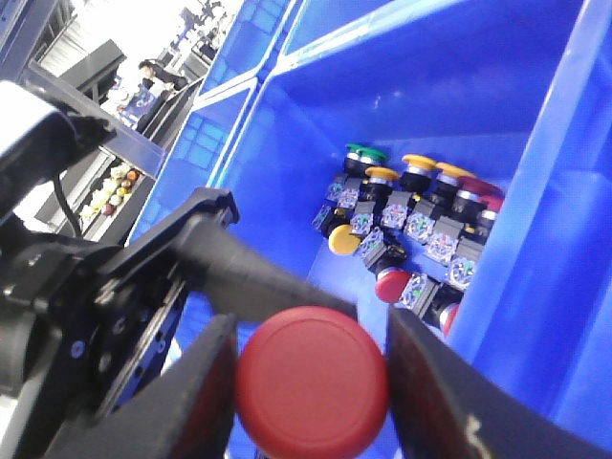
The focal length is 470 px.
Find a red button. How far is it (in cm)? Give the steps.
Position in the image: (311, 383)
Opposite edges: (236, 382), (386, 382)
Size in the image = 386 - 236 = 150 px
True size: about 3.2 cm
Distance = focal length * true size / size in the image = 470 * 3.2 / 150 = 10.0 cm
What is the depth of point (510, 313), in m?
0.163
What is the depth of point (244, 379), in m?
0.098
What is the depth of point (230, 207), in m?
0.225
